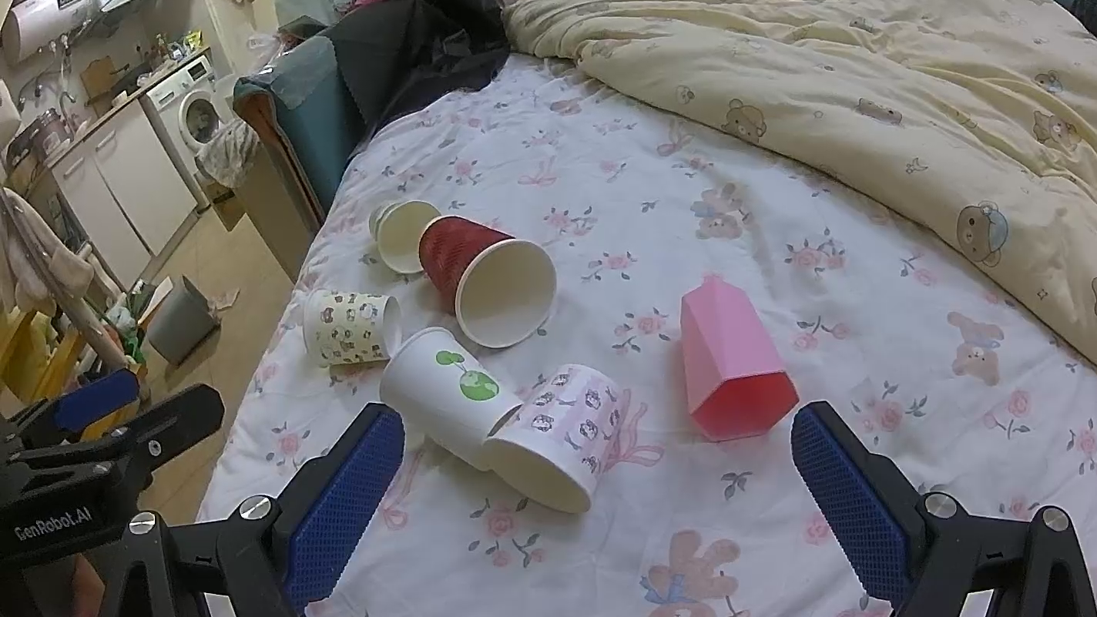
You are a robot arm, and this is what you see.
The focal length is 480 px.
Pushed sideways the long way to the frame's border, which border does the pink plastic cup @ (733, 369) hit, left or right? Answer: left
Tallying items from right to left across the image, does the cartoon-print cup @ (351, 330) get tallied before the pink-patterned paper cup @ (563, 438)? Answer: no
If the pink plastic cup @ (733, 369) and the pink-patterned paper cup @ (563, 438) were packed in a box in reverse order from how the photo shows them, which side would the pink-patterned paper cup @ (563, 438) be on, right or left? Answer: right
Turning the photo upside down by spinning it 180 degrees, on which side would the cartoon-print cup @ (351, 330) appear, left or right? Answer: right
